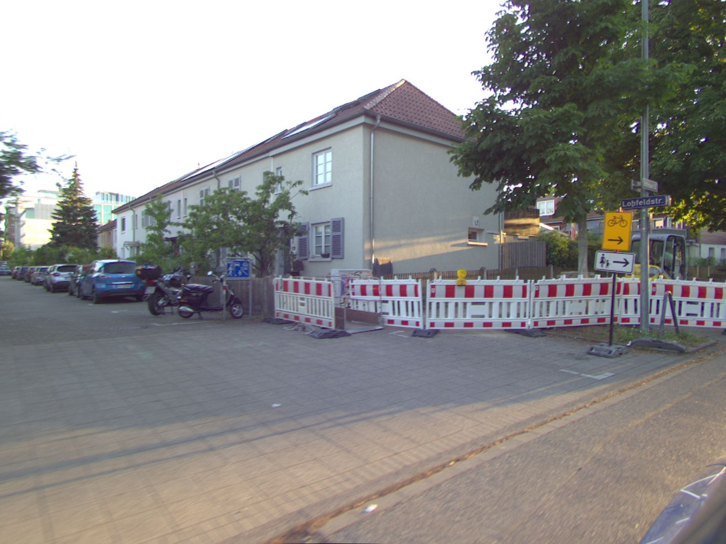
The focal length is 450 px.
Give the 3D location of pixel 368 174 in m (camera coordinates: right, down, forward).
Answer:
(0.17, -3.11, 14.87)

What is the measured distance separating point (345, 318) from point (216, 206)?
5.68m

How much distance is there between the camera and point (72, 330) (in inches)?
348

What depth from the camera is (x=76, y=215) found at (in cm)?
4973

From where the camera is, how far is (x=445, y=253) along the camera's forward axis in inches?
697

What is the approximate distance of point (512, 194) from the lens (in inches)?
415

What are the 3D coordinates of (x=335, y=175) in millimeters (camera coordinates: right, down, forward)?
(-995, -3285, 15841)

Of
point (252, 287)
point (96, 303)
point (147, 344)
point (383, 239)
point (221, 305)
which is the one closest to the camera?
point (147, 344)

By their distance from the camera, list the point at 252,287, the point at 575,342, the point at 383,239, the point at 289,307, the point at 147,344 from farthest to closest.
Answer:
the point at 383,239
the point at 252,287
the point at 289,307
the point at 575,342
the point at 147,344

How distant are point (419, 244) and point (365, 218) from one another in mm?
2762

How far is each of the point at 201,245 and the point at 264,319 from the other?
561cm

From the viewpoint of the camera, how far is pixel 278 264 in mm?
18717

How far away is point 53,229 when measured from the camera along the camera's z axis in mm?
50801

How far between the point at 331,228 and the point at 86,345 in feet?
32.0

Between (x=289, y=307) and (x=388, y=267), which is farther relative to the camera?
(x=388, y=267)

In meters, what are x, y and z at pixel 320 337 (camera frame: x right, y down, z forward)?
(-0.82, 1.20, 8.62)

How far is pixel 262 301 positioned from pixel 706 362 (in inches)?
355

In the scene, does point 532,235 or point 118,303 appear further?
point 532,235

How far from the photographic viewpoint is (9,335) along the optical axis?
8257 millimetres

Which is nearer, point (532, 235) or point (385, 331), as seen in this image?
point (385, 331)

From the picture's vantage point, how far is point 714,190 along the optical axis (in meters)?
20.3

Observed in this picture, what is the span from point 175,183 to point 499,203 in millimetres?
24040

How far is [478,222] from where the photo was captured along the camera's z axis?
19059mm
